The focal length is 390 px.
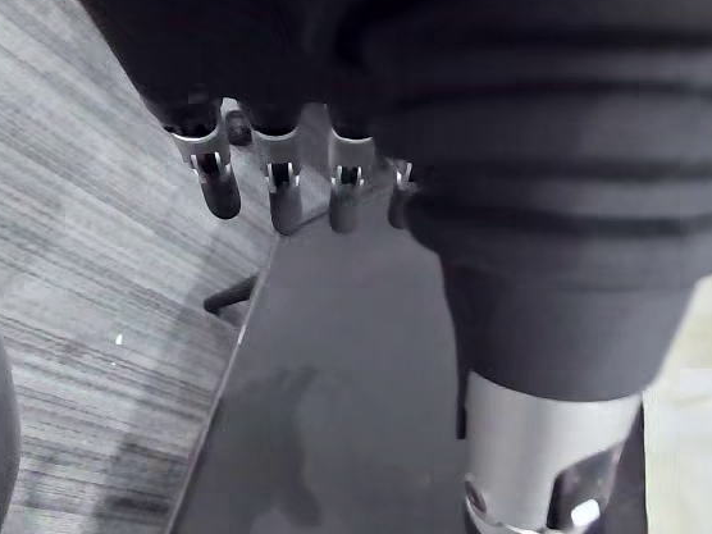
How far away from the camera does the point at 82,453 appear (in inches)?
20.73

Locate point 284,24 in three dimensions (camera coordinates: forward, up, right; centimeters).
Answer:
(6.4, 3.9, -1.1)

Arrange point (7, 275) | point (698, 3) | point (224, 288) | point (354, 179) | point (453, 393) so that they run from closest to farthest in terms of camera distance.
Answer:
point (698, 3) → point (354, 179) → point (453, 393) → point (7, 275) → point (224, 288)

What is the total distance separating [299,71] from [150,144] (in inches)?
27.34

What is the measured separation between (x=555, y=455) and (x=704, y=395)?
145 mm

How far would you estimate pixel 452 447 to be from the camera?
0.729 ft

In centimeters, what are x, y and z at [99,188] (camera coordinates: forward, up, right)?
(59.7, 11.7, -38.7)

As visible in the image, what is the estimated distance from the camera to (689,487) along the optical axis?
0.15 m

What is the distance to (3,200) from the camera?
51.8 cm

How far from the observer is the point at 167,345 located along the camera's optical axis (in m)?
0.62

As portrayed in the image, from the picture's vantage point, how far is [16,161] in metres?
0.54

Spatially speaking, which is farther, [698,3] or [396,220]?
[396,220]

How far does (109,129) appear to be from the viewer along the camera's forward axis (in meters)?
0.62

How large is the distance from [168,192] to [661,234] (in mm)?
724

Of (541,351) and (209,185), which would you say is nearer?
(541,351)

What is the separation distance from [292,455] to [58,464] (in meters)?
0.40

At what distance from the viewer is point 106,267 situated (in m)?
0.59

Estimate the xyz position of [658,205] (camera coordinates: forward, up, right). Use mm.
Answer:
(46, 7, 36)

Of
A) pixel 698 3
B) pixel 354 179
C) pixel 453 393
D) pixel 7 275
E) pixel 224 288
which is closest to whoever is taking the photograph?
pixel 698 3

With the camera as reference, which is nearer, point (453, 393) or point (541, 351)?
point (541, 351)

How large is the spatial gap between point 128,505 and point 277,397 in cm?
37.0

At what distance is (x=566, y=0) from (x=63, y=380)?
666mm

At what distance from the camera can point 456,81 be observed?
49mm
